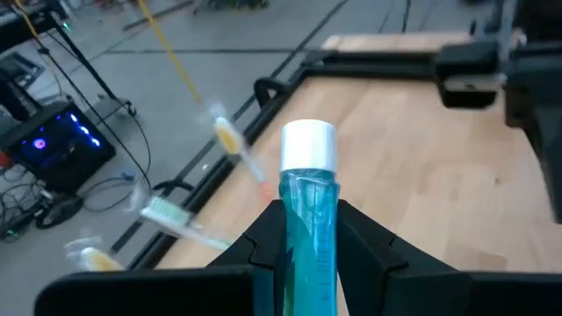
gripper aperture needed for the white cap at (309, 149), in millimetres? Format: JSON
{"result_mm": 20}

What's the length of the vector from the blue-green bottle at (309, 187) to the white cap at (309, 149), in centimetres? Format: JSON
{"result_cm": 1.3}

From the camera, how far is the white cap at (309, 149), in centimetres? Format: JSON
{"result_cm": 10.0}

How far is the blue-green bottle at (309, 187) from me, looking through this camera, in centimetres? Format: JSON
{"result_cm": 9.5}

